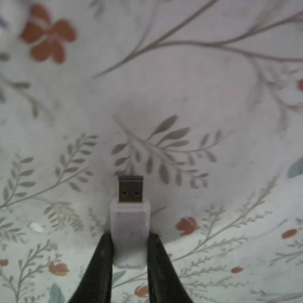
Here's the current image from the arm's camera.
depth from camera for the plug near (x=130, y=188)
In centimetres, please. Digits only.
8.3
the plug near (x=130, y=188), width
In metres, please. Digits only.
0.020
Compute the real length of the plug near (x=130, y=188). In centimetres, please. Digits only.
5.1
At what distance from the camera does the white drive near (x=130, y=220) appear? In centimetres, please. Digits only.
8.4
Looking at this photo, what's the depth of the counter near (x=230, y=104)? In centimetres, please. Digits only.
7.2
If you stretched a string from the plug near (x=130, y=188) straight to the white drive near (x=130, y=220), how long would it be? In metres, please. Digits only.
0.015
